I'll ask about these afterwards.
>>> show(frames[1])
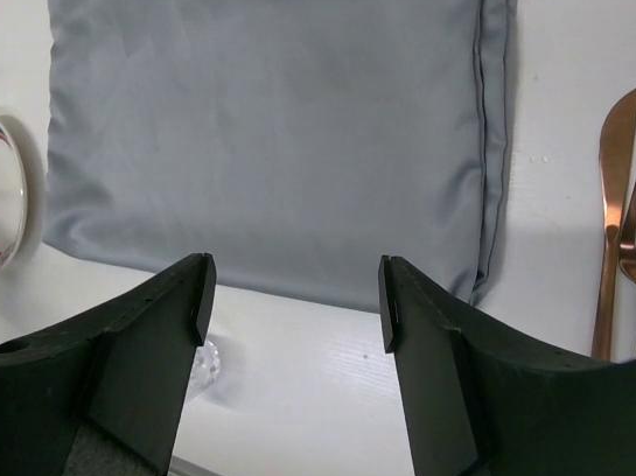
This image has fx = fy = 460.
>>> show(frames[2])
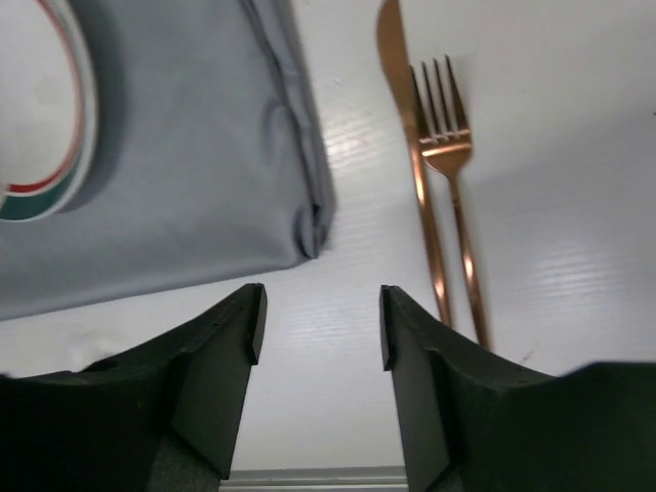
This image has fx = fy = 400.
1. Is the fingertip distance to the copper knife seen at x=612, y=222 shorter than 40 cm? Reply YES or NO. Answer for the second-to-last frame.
YES.
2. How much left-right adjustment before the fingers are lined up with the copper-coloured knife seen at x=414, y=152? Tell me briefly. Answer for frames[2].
Roughly 4.9 cm right.
